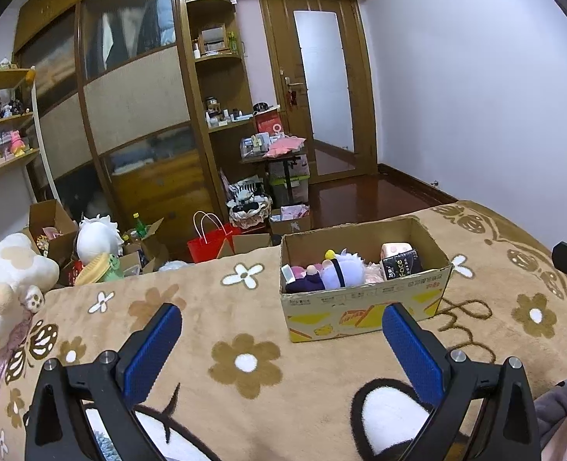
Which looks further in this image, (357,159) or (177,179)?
(357,159)

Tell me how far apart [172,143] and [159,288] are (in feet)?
3.578

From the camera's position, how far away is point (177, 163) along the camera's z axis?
51.79 inches

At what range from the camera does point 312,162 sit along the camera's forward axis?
205.4 cm

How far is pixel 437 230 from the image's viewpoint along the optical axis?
1.634 feet

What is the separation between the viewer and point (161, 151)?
1273mm

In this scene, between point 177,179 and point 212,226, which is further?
point 212,226

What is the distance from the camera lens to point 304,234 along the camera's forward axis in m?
0.401

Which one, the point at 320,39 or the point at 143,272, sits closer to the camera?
the point at 143,272

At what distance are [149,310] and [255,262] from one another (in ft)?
0.867

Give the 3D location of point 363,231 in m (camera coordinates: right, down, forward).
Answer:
(0.137, 0.001, 0.396)

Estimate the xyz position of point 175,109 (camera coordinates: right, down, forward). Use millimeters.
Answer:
(-591, -669, 1097)

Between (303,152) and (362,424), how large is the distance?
1.268m

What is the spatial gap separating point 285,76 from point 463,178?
5.061ft

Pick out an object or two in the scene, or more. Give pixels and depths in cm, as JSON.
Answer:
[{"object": "plush doll", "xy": [340, 272], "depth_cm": 28.5}, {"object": "cardboard box", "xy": [367, 313], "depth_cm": 30.0}, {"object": "dark tissue pack", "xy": [402, 262], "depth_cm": 33.6}]

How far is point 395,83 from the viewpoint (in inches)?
61.97

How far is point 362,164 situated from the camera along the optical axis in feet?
7.132

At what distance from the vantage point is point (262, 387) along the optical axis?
0.276 meters
